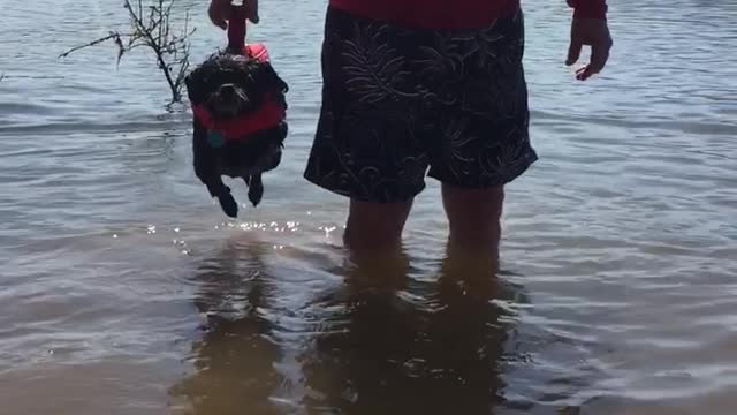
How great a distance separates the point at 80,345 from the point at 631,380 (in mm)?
1625

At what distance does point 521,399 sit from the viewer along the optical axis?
2928mm

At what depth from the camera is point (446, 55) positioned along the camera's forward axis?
3223mm

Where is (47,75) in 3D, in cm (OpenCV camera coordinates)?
(-261, -107, 881)

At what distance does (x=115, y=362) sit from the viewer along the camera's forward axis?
3.13m

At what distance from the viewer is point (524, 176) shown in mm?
5516

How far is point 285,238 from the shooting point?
449 centimetres

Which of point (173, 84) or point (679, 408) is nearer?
point (679, 408)

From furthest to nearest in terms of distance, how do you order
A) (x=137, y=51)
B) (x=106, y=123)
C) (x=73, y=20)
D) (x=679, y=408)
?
(x=73, y=20)
(x=137, y=51)
(x=106, y=123)
(x=679, y=408)

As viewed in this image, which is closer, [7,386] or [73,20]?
[7,386]

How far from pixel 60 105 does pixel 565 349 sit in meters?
5.10

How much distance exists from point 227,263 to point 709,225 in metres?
2.04

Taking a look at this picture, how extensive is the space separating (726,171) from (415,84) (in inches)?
110

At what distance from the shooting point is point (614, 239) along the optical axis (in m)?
4.41

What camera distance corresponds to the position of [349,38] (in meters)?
3.23

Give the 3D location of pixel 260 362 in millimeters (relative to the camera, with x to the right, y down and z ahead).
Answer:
(-312, 449, 3141)

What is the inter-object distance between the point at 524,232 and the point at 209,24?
938 centimetres

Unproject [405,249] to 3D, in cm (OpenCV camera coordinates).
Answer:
(15, 16, 425)

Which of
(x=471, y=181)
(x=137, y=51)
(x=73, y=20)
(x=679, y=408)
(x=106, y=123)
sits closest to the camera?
(x=679, y=408)

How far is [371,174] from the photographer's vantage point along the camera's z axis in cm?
329

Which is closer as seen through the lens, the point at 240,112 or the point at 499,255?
the point at 240,112

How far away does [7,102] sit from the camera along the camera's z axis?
7.47 meters

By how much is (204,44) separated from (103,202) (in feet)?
21.4
